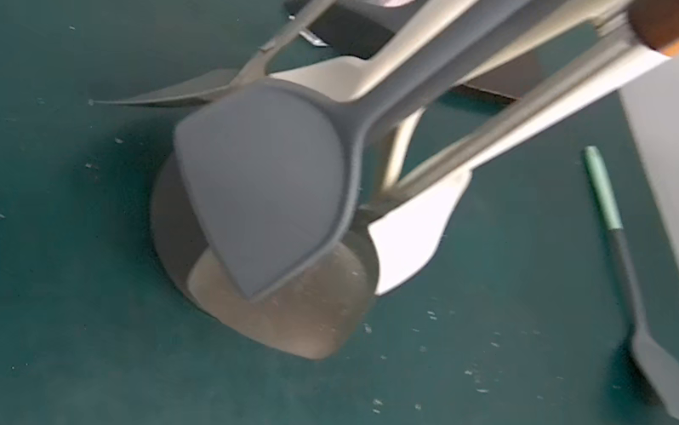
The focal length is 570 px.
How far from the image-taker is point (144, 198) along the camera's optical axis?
1.243 ft

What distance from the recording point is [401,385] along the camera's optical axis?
453 mm

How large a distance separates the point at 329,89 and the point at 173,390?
0.651ft

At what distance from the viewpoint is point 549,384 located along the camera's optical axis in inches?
21.80

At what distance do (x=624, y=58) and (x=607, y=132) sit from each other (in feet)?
2.283

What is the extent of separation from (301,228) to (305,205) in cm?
1.0

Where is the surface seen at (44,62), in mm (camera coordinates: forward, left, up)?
(366, 198, 94)

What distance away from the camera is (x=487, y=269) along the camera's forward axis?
56.1 cm

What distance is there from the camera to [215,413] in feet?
1.184

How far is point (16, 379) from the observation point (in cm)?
30.3

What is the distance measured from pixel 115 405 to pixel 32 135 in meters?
0.162

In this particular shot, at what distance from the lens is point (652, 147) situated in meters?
0.890

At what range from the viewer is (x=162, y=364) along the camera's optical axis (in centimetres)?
35.1

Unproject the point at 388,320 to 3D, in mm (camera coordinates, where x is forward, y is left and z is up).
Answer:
(467, -37, -78)

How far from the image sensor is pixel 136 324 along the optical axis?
1.146 feet

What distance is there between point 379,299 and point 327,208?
21.3cm

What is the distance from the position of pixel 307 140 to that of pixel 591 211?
0.541 meters

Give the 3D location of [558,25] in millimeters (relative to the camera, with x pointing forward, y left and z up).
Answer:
(201, -76, 62)
